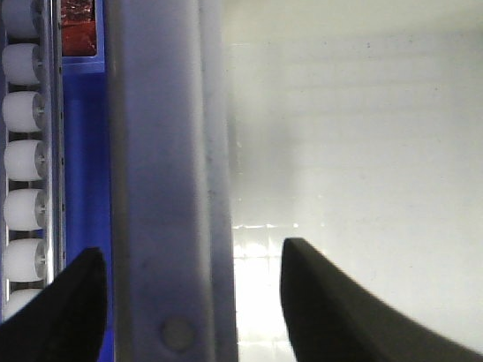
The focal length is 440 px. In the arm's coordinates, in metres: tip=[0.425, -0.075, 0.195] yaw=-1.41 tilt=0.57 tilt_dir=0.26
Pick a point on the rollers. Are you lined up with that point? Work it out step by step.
Rollers: pixel (26, 160)
Where the gripper would land: (191, 270)
Gap right in the image ≈ -0.124 m
Gap up in the image ≈ 0.065 m
Image right, in the arm's axes = (cos(yaw), sin(yaw)) = (cos(-1.41), sin(-1.41)) = (0.160, -0.987)
Image up, in the arm's axes = (-sin(yaw), cos(yaw)) = (0.987, 0.160)
Move = gap right × image right + gap up × image up = -0.124 × (0.160, -0.987) + 0.065 × (0.987, 0.160) = (0.044, 0.133) m
Target = tip + move = (0.425, -0.075) + (0.044, 0.133) = (0.469, 0.058) m
Length of the move = √(0.044² + 0.133²) = 0.140 m
Lined up (within 0.02 m)? 0.140 ≥ 0.02, so no
